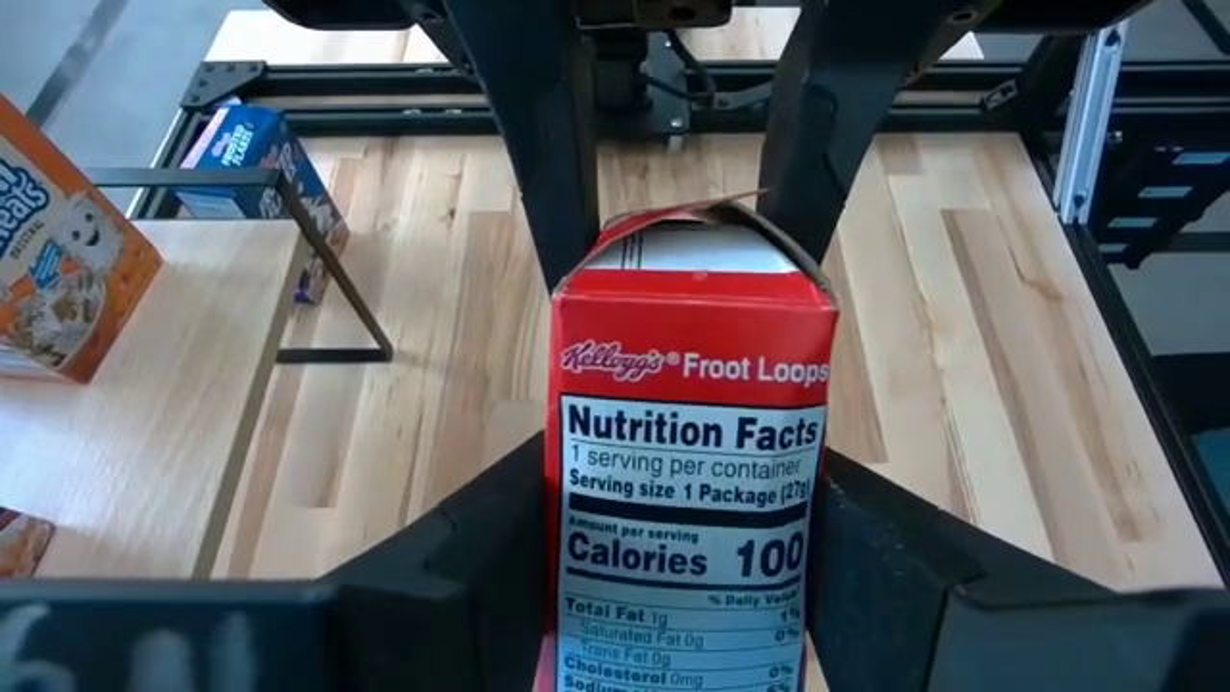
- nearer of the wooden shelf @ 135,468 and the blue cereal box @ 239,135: The wooden shelf
